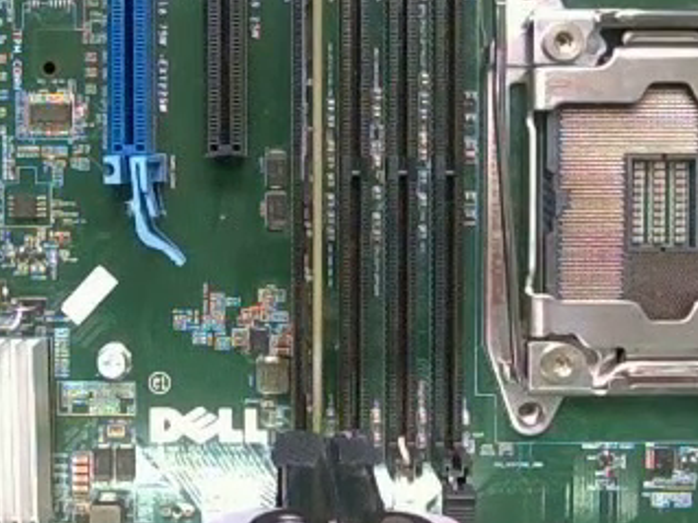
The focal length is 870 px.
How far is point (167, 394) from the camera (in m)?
0.19
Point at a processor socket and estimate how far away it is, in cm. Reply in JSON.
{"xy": [661, 202], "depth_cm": 18.8}
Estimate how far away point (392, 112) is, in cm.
18.9
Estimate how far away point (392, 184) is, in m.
0.19
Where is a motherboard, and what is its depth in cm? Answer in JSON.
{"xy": [44, 9], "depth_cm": 19.2}
